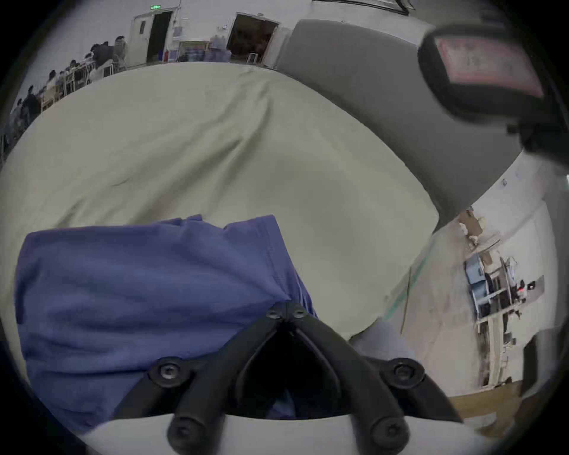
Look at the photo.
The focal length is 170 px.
**How far from the camera would you say pixel x=206, y=143 is?**
19.8 cm

**Let me know the depth of pixel x=393, y=131.**
51.3 cm

**What distance is pixel x=207, y=132 from the camera at?**
21.2 cm

